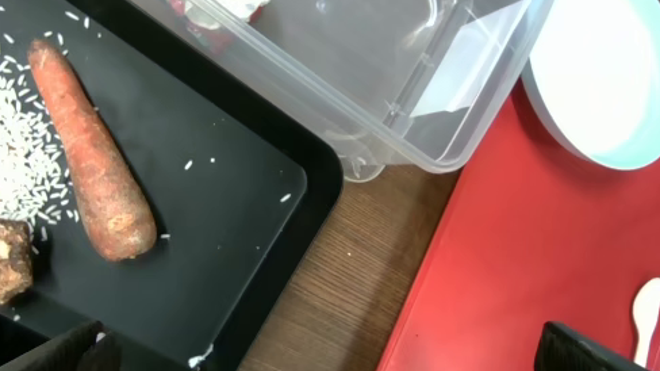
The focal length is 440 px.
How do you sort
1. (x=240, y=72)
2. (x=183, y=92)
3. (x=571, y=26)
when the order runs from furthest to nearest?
(x=571, y=26), (x=183, y=92), (x=240, y=72)

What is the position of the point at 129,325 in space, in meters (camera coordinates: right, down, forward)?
(-0.120, 0.083, 0.258)

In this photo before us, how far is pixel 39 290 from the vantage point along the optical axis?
0.242 m

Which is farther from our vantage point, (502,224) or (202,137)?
(502,224)

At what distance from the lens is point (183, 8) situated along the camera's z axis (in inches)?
8.24

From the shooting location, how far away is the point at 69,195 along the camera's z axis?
24.9cm

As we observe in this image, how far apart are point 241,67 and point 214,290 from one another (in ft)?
0.455

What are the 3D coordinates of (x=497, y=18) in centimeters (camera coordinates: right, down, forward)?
(10.7, -10.7, 28.1)

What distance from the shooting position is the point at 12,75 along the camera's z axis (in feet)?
0.792

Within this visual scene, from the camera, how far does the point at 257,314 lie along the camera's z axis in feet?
0.859

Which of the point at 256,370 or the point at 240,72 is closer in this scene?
the point at 240,72

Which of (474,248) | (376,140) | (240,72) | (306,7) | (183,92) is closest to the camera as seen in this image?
(376,140)

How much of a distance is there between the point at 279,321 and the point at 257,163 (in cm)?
10.6

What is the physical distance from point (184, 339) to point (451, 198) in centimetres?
21.5

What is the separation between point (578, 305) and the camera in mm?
384

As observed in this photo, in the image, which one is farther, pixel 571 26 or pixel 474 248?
pixel 571 26

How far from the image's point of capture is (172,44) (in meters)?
0.247

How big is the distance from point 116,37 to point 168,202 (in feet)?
0.341

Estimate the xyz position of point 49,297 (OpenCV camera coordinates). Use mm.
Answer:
(-158, 63, 243)

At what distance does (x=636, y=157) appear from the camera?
0.375 metres

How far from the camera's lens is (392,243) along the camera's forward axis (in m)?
0.325

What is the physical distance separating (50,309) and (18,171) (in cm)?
7.9

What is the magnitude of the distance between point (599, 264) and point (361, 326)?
0.780 feet
